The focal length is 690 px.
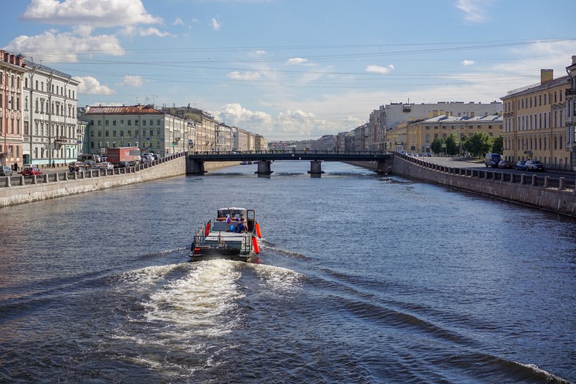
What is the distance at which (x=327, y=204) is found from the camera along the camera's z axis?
54.0 m

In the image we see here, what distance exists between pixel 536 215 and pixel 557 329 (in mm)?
27430

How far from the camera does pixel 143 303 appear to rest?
18360mm

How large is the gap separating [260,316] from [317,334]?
1973 mm

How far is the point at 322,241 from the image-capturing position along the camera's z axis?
31.6 m

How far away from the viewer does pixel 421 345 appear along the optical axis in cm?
1531

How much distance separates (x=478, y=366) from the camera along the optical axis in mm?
14041

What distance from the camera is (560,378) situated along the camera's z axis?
13333 millimetres

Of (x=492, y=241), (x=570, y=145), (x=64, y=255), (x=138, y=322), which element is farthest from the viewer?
(x=570, y=145)

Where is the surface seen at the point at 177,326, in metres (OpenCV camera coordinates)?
(-2.63, 3.19, 16.32)

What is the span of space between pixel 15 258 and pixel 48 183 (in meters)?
29.6

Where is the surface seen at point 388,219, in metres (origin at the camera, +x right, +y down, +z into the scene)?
(6.13, 1.67, 41.87)

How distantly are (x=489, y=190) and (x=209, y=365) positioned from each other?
157ft

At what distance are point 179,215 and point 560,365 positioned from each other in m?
32.0

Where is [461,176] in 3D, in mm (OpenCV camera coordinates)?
(17329, -1586, 68645)

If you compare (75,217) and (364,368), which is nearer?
(364,368)

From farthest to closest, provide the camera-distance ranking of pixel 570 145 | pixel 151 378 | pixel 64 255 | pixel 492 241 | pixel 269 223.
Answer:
pixel 570 145
pixel 269 223
pixel 492 241
pixel 64 255
pixel 151 378

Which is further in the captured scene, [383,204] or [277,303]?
[383,204]

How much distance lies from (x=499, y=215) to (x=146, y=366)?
33.9 m

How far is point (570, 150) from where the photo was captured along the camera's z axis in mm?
71645

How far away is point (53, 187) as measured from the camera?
55.3 metres

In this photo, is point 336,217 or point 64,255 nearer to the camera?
point 64,255

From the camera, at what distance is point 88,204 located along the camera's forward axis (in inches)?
1995
